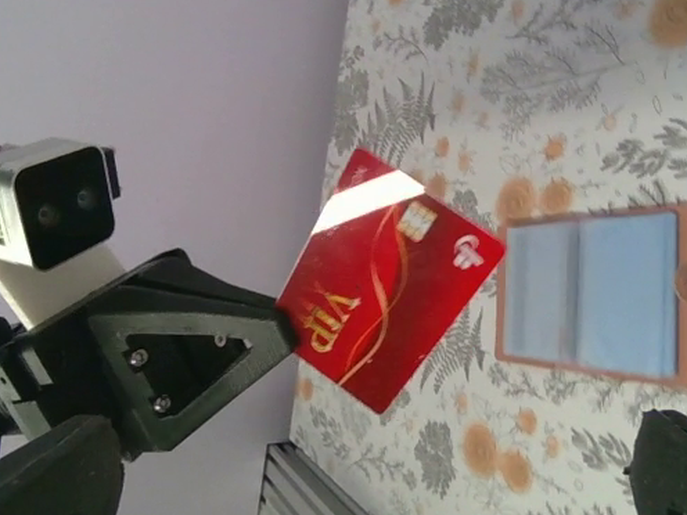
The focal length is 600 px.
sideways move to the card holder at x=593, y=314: 5.2 in to the right.
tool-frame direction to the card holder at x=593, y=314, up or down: Down.
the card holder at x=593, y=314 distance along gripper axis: 9.7 in.
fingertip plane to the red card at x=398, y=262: 3.6 in.
